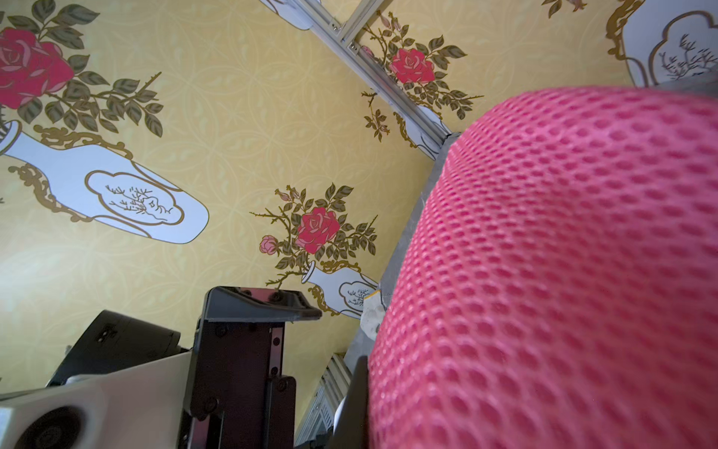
Prompt: please estimate depth for the spot at x=134, y=264
Use centimetres. Answer in JSON.
Response: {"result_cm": 53.0}

Prompt: From the camera's point of view, which is nearer: the spot at x=211, y=50 or the spot at x=374, y=171? Answer in JSON.
Response: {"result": "spot at x=211, y=50"}

Prompt: For the log: distance between the spot at x=348, y=319 and the spot at x=218, y=137 (centimetres)? Answer in JSON.
Response: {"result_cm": 57.4}

Prompt: Give the depth of the spot at x=218, y=137 relative to the camera. Use centimetres. Answer in JSON.
Response: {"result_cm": 57.2}

Prompt: How far is the spot at x=348, y=319 from me, looking through this camera (centimetres)? Answer in JSON.
Response: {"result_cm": 77.6}

Prompt: What depth would a depth sensor at the camera report for the spot at x=336, y=106 (centimetres)? Answer in JSON.
Response: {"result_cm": 69.9}

Prompt: What's the depth of the spot at x=327, y=121 in this frame (centimetres)? Answer in JSON.
Response: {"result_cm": 69.1}

